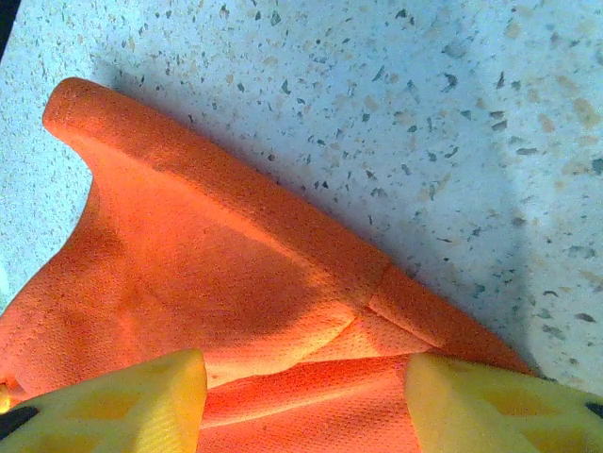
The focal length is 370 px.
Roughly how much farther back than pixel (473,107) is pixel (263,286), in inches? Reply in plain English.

Estimated 1.3 inches.

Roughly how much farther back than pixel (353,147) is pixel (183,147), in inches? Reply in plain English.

Estimated 0.9 inches.

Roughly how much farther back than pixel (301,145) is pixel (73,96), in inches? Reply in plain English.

Estimated 1.2 inches.

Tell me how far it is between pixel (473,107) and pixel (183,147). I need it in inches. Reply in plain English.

It comes to 3.2 inches.

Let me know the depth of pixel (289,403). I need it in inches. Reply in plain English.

I'd estimate 4.4 inches.

